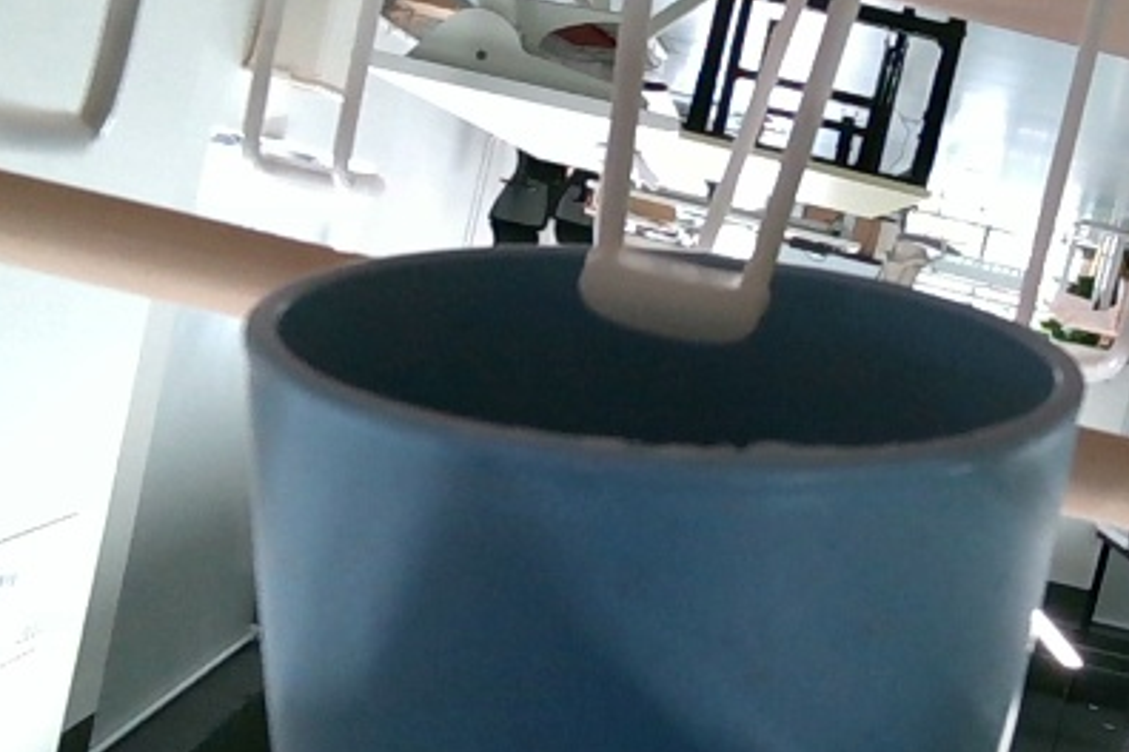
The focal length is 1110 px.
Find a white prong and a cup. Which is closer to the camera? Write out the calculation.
White prong: at (665, 286), depth: about 11.7 cm
Cup: at (665, 679), depth: about 7.3 cm
Comparison: 7.3 < 11.7
Closer: cup
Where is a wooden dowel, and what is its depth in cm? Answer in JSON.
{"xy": [66, 235], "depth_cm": 15.6}
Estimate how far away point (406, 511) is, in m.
0.07
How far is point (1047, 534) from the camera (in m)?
0.09
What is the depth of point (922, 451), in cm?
7.4
